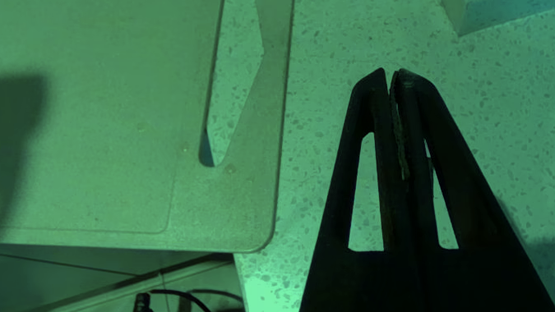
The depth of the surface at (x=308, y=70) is 36.5 centimeters.
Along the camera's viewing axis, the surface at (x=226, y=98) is 36.8 centimeters out.
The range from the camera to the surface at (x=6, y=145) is 38.4 centimeters.
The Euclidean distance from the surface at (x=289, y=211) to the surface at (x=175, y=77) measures 12.5 centimeters.
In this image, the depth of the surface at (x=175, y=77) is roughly 37.8 centimeters.
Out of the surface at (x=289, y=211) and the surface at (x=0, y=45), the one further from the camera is the surface at (x=0, y=45).
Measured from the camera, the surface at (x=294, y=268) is 33.0 centimeters away.
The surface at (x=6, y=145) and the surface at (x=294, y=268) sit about 21.4 centimeters from each other.
